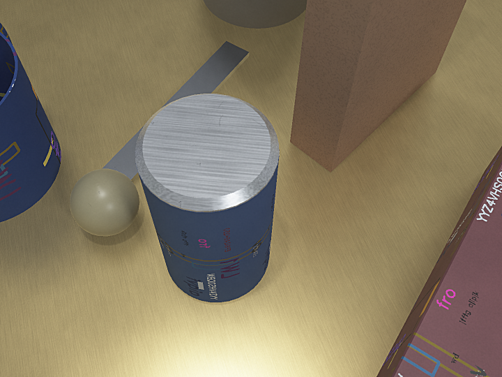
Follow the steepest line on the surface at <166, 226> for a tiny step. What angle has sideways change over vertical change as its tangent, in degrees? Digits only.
0
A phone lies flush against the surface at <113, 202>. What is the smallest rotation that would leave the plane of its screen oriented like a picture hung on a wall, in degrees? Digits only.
51
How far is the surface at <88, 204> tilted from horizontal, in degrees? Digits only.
36
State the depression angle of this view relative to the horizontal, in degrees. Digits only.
58
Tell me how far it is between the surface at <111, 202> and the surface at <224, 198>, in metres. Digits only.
0.118
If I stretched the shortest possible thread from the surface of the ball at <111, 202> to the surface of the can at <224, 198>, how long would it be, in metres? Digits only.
0.022
